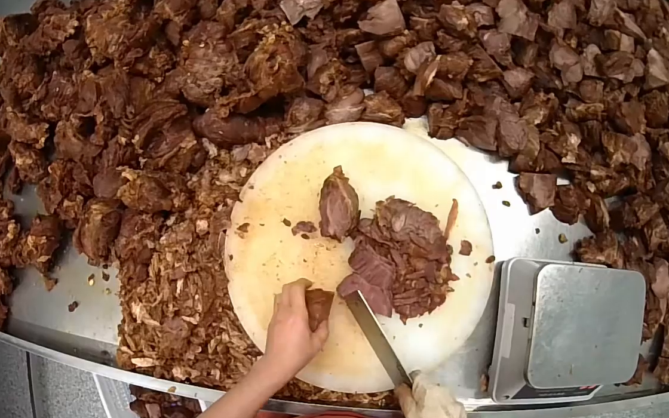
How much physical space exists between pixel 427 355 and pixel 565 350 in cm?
22.3

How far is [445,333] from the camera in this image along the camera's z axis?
1.772 ft

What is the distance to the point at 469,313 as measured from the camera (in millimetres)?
544

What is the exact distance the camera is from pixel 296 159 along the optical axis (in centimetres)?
60.5

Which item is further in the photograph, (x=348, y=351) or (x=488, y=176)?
(x=488, y=176)

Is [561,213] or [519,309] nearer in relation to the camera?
[519,309]

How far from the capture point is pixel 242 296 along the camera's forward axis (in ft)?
1.861

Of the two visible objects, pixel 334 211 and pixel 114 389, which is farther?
pixel 114 389

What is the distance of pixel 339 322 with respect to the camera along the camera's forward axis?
1.808 ft

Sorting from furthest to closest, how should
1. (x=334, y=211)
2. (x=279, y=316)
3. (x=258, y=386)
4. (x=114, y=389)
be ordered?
(x=114, y=389), (x=334, y=211), (x=279, y=316), (x=258, y=386)

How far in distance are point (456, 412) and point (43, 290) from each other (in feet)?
2.773

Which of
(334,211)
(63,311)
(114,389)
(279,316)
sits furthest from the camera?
(114,389)

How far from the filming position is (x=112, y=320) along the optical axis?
23.58 inches

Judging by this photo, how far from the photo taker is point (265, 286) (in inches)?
22.33

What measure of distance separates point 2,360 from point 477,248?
2.400 meters

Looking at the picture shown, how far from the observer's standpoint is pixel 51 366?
1388 millimetres

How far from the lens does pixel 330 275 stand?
1.853 ft

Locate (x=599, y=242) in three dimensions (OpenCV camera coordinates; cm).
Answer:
(48.0, 4.2, 53.9)

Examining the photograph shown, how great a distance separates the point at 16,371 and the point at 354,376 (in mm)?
2117

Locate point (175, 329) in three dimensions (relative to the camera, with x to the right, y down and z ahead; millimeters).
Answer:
(-263, 195, 545)

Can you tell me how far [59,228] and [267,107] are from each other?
489 mm

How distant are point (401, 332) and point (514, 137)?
14.60 inches

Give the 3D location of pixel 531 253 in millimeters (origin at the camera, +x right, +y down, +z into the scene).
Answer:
(355, 69, 591)
